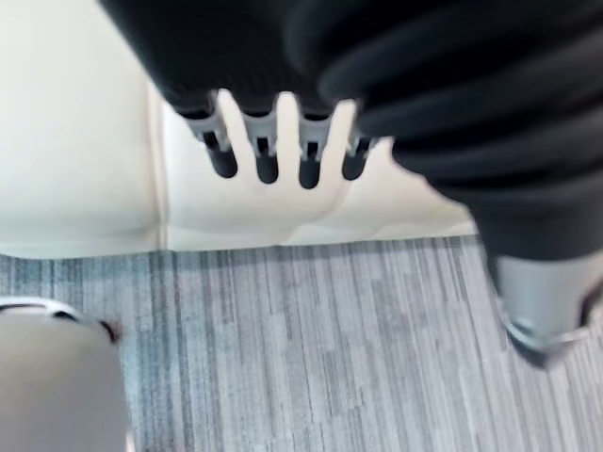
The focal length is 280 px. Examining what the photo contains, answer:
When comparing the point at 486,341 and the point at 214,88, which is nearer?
the point at 214,88

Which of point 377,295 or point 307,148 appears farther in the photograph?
point 377,295

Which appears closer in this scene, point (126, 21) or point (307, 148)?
point (126, 21)

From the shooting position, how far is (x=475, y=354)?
85.6cm

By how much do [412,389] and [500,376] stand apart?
33.5 cm

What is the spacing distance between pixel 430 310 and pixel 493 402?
34.1 cm

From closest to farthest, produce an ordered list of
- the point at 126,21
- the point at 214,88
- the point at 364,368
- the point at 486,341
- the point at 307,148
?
the point at 126,21
the point at 214,88
the point at 307,148
the point at 364,368
the point at 486,341

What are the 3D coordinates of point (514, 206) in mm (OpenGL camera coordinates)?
(46, 6, -64)

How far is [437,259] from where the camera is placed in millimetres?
875

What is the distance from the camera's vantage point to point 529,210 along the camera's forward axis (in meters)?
0.063

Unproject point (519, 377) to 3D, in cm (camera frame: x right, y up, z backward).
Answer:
(66.5, -45.0, -89.8)

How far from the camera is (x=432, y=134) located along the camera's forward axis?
2.41 inches

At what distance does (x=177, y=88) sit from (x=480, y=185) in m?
0.090

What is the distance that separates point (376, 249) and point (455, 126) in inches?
29.95

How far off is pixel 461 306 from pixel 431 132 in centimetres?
95.4

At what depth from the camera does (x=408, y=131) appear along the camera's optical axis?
0.063 metres

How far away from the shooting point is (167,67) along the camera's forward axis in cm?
8.0

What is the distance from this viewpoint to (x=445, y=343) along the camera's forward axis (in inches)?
32.49

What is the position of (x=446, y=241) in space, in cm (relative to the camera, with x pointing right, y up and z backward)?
(43.2, -2.2, -89.9)

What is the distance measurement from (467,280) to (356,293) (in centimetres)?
41.0

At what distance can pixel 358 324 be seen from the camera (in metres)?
0.728

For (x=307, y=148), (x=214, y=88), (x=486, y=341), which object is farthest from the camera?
(x=486, y=341)

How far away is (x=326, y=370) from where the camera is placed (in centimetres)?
66.4
